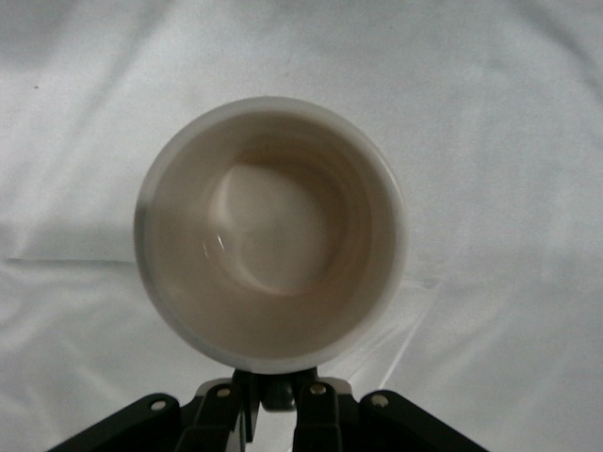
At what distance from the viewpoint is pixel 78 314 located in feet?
0.874

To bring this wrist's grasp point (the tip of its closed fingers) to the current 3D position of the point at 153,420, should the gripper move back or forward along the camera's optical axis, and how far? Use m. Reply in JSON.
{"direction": "back", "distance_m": 0.062}

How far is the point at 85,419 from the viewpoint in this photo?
0.893 feet

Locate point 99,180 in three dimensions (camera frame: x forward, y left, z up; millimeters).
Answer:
(258, 146, 34)

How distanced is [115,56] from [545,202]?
1.026 feet

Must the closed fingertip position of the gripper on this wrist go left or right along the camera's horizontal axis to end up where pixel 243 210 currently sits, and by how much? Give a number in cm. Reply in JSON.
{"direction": "left", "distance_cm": 2.1}

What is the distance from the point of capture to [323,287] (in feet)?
0.633

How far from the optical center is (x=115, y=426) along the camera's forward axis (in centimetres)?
9.9

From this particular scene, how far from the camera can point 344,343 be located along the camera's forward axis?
156 millimetres

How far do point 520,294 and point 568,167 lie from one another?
91 mm

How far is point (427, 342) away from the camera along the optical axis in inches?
10.04

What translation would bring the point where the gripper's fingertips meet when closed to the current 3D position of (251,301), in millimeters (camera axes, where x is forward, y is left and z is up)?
(22, 16, 22)

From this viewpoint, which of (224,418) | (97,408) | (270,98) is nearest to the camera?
(224,418)

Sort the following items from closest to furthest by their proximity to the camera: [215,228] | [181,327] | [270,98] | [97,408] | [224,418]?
[224,418] → [181,327] → [215,228] → [270,98] → [97,408]

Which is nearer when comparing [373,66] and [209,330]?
[209,330]

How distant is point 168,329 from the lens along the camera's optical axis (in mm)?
264

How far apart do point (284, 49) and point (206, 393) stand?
0.217 m

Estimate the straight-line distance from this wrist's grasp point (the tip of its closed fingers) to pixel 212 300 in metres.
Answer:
0.041

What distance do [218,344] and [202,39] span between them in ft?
0.680

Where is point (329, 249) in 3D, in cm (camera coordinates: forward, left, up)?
(19.5, -1.4, -1.2)

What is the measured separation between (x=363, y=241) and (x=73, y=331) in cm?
22.7

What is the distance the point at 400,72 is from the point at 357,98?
0.033m

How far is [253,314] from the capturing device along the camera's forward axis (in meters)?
0.176

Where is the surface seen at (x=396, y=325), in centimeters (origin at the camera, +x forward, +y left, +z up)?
(25.5, -6.5, -6.9)

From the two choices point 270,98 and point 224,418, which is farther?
point 270,98

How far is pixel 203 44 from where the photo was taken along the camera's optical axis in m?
0.248

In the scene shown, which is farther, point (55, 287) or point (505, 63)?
point (55, 287)
